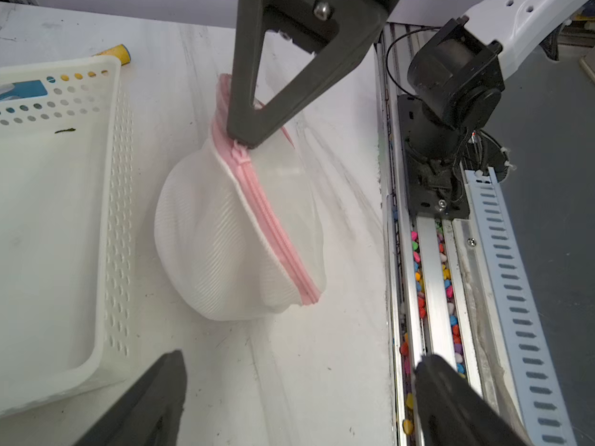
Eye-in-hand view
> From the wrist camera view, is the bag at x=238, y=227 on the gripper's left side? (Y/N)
Y.
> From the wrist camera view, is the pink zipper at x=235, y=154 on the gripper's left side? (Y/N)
Y.
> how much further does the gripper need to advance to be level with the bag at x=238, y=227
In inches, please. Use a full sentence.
The axial distance from the jaws to the bag at x=238, y=227 is 2.8 in.
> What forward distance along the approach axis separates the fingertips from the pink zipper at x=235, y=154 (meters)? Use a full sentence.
To be level with the pink zipper at x=235, y=154, the gripper must still advance 0.078 m.
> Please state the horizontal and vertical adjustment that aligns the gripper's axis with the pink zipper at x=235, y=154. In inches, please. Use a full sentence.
To line the gripper up with the pink zipper at x=235, y=154 in its own frame, it should move 1.3 in left and 1.4 in up.
